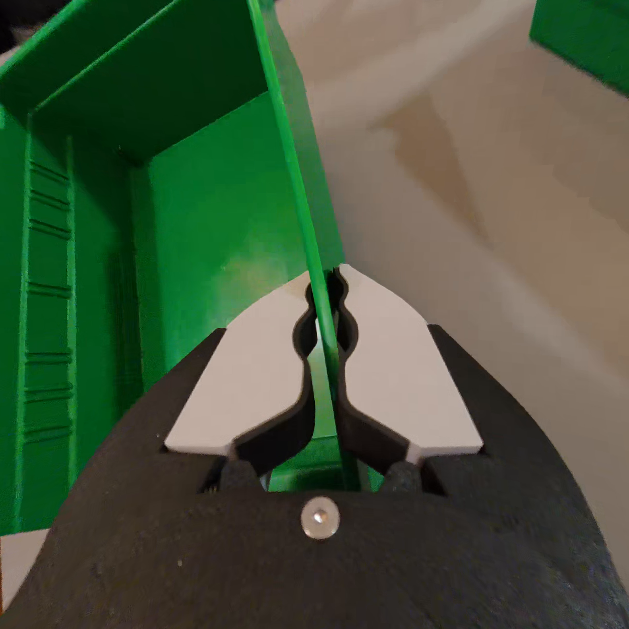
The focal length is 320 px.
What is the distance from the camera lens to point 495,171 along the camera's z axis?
24.5 centimetres

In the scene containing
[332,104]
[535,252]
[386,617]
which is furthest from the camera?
[332,104]

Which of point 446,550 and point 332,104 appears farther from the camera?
point 332,104

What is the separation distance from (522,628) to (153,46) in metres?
0.304

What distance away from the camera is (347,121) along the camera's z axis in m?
0.289

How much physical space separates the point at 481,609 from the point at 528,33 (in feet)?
1.327

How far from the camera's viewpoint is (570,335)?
0.681 feet

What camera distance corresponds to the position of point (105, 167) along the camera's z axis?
27.1cm

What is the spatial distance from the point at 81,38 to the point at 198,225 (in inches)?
5.09

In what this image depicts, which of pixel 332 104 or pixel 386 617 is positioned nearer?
pixel 386 617

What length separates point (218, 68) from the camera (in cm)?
22.5

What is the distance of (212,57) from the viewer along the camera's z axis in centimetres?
21.7

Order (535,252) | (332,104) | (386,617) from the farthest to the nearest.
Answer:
(332,104), (535,252), (386,617)

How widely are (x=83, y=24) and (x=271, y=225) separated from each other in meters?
0.163

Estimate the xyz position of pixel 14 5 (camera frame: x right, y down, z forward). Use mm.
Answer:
(-318, -331, 336)

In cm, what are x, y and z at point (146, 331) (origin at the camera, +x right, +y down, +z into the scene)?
(-13.1, 1.1, 25.7)

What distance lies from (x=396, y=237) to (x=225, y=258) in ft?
0.442

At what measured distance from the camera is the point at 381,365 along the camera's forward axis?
8.3cm

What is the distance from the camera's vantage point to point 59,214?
0.766ft

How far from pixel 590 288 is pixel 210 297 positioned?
26.7cm

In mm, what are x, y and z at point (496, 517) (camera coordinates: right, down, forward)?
(30, 33, 54)

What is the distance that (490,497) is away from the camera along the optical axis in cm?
5.7

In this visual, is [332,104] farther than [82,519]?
Yes
